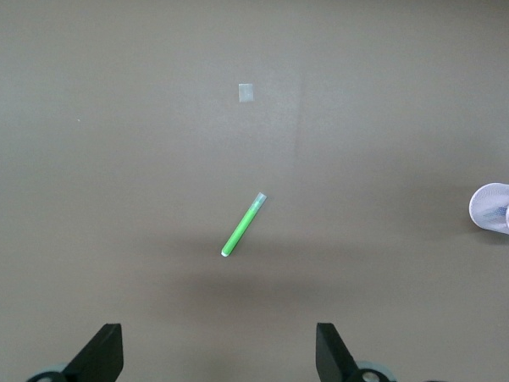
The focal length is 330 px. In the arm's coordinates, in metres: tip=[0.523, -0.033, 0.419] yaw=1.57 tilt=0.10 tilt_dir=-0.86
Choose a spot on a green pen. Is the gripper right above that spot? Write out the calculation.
Green pen: pixel (261, 197)
Where the gripper would land: (252, 205)
Offset right in the picture ≈ 0.015 m
Offset up in the picture ≈ 0.012 m
Picture right, in the arm's axes = (cos(yaw), sin(yaw)) = (cos(1.57), sin(1.57)) = (0.001, 1.000)
Picture up, in the arm's axes = (-sin(yaw), cos(yaw)) = (-1.000, 0.001)
Move = offset right * picture right + offset up * picture up = 0.015 * (0.001, 1.000) + 0.012 * (-1.000, 0.001) = (-0.012, 0.015) m
Goal = tip + move = (0.523, -0.033) + (-0.012, 0.015) = (0.511, -0.018) m
Distance to move = sqrt((-0.012)^2 + 0.015^2) = 0.019 m
Lined up (within 0.02 m)? 0.019 < 0.02, so yes
